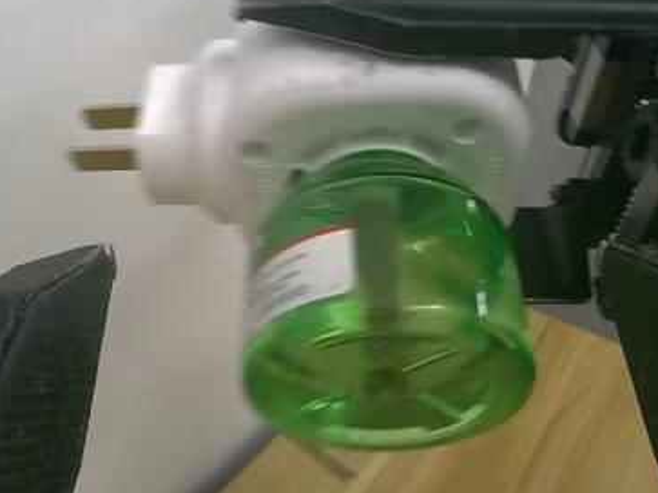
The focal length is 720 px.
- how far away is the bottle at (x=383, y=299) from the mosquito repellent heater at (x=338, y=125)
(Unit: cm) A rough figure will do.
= 3
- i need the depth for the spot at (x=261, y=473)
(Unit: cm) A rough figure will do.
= 34
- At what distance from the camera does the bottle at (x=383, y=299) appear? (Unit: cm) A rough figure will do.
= 9
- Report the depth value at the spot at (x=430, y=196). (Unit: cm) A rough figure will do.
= 10
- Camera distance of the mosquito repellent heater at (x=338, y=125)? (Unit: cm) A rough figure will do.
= 11
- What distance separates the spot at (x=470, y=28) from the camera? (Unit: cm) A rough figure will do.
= 10
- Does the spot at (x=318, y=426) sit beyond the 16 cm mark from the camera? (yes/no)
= No.
